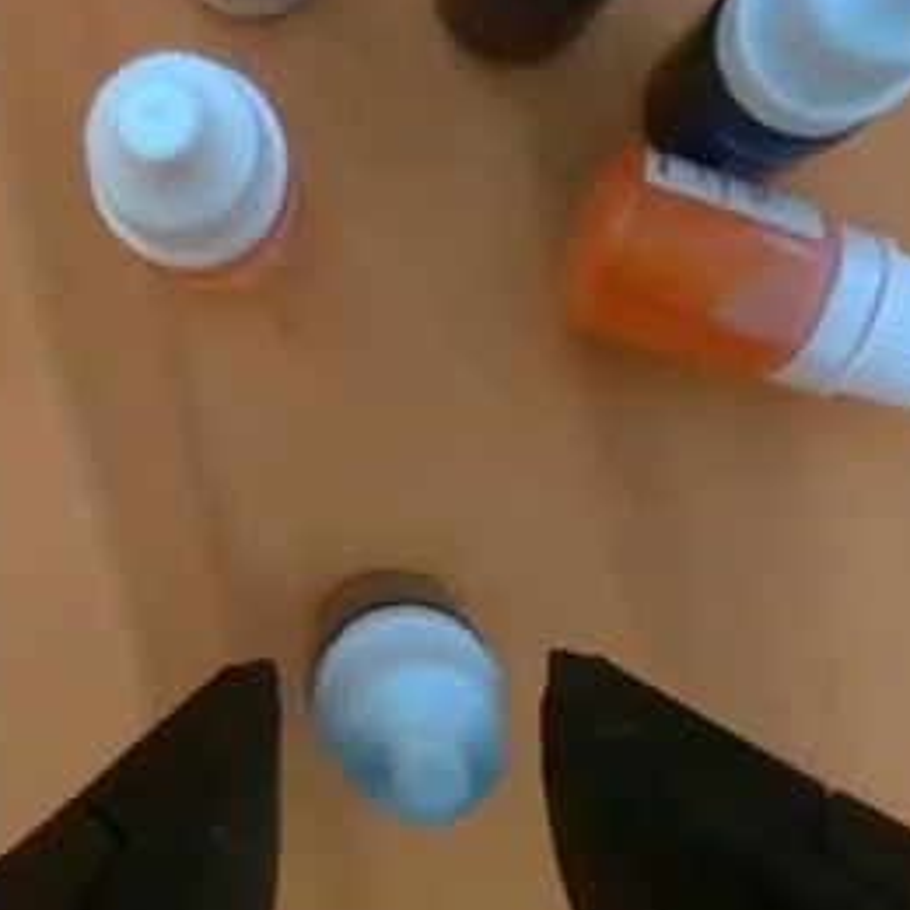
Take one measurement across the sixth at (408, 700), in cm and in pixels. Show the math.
Real span ≈ 1.6 cm
Opposite edges: (316, 700), (502, 700)
Span in the image = 502 - 316 = 186 px
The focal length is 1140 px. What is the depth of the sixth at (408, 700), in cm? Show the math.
Depth = focal length * real span / span in the image = 1140 * 1.6 / 186 = 9.8 cm
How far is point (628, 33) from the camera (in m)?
0.120
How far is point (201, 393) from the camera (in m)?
0.125
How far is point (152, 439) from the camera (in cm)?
12.5
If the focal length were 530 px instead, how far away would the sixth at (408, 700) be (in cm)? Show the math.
Depth = focal length * real span / span in the image = 530 * 1.6 / 186 = 4.6 cm
